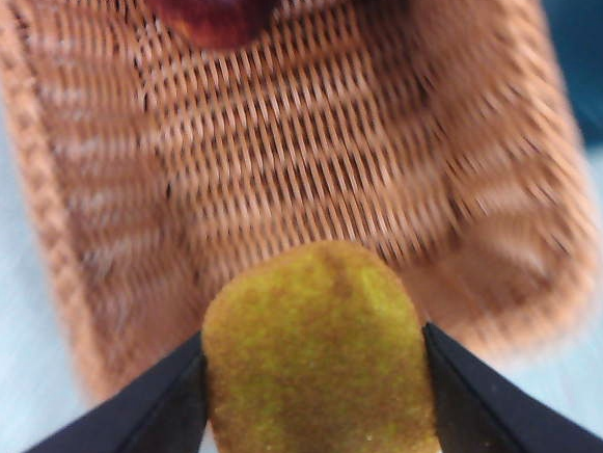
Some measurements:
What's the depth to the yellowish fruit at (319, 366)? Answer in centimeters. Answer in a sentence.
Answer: The z-distance from the camera to the yellowish fruit at (319, 366) is 10.0 cm.
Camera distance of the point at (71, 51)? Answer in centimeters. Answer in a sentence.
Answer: The point at (71, 51) lies at roughly 20.5 cm from the camera.
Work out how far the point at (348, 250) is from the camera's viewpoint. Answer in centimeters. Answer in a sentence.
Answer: Seen from the camera, the point at (348, 250) lies at a depth of 11.3 cm.
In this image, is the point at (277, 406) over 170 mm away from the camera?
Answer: no
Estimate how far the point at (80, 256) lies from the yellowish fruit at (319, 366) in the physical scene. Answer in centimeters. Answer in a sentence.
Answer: In the real scene, the yellowish fruit at (319, 366) and the point at (80, 256) are separated by 12.3 cm, point to point.
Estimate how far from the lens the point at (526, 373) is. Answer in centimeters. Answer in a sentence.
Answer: The point at (526, 373) appears at a camera distance of 22.3 cm.
